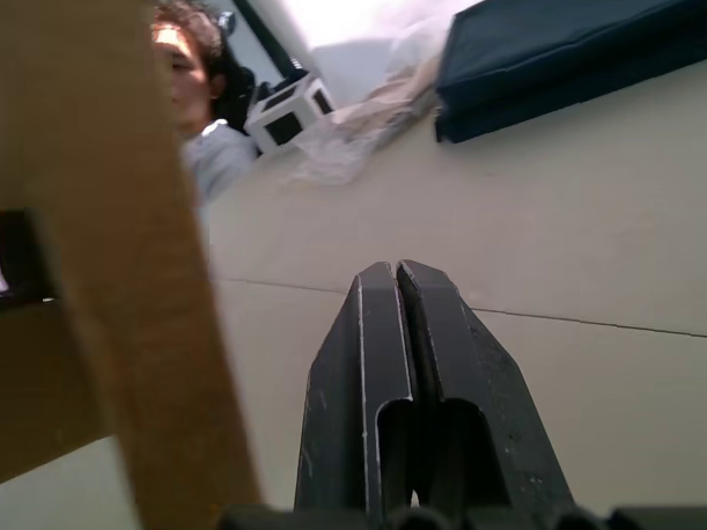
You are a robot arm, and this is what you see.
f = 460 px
Out of the spot at pixel (x=411, y=318) and the spot at pixel (x=339, y=190), closest to the camera is the spot at pixel (x=411, y=318).
The spot at pixel (x=628, y=15) has a depth from the camera of 0.292 m.
Looking through the camera, the spot at pixel (x=15, y=32) is about 0.076 m away.
